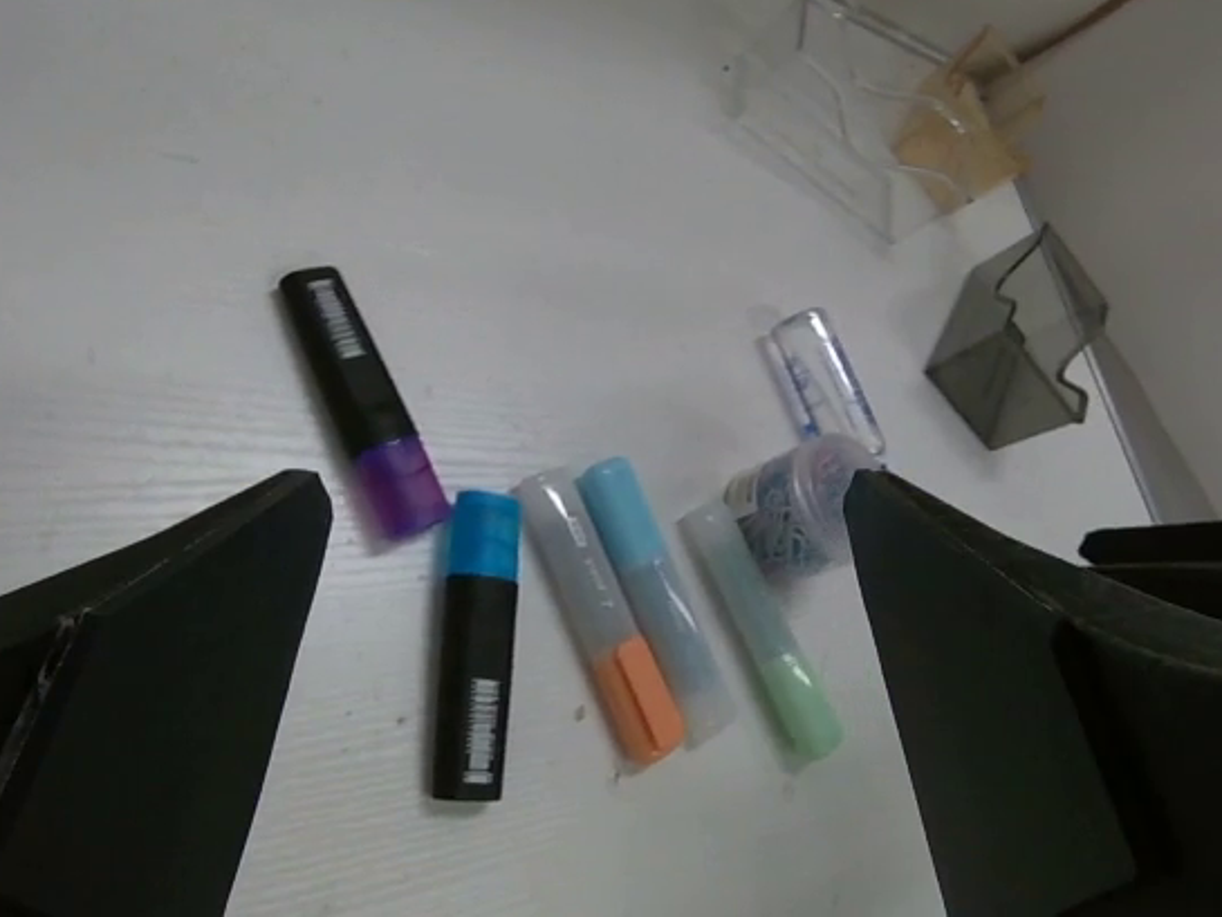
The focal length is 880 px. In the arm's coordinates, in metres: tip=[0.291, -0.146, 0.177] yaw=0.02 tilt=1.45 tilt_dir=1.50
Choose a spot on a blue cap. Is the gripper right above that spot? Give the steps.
Blue cap: pixel (485, 530)
Where the gripper would land: (283, 674)
Offset right in the picture: about 0.057 m
Offset up in the picture: about 0.055 m
Picture right, in the arm's axes = (cos(yaw), sin(yaw)) = (cos(0.02), sin(0.02)) = (1.000, 0.020)
Picture up, in the arm's axes = (-sin(yaw), cos(yaw)) = (-0.020, 1.000)
Move = offset right * picture right + offset up * picture up = 0.057 * (1.000, 0.020) + 0.055 * (-0.020, 1.000) = (0.056, 0.056) m
New position = tip + move = (0.291, -0.146) + (0.056, 0.056) = (0.347, -0.090) m
Length of the move = sqrt(0.056^2 + 0.056^2) = 0.079 m
Lined up (within 0.02 m)? 0.079 >= 0.02, so no
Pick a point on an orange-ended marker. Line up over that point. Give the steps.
Orange-ended marker: pixel (628, 680)
Where the gripper would land: (283, 674)
Offset right in the picture: about 0.122 m
Offset up in the picture: about 0.011 m
Picture right, in the arm's axes = (cos(yaw), sin(yaw)) = (cos(0.02), sin(0.02)) = (1.000, 0.020)
Picture up, in the arm's axes = (-sin(yaw), cos(yaw)) = (-0.020, 1.000)
Move = offset right * picture right + offset up * picture up = 0.122 * (1.000, 0.020) + 0.011 * (-0.020, 1.000) = (0.122, 0.013) m
New position = tip + move = (0.291, -0.146) + (0.122, 0.013) = (0.413, -0.133) m
Length of the move = sqrt(0.122^2 + 0.013^2) = 0.123 m
Lined up before the move (within 0.02 m)? 0.123 >= 0.02, so no
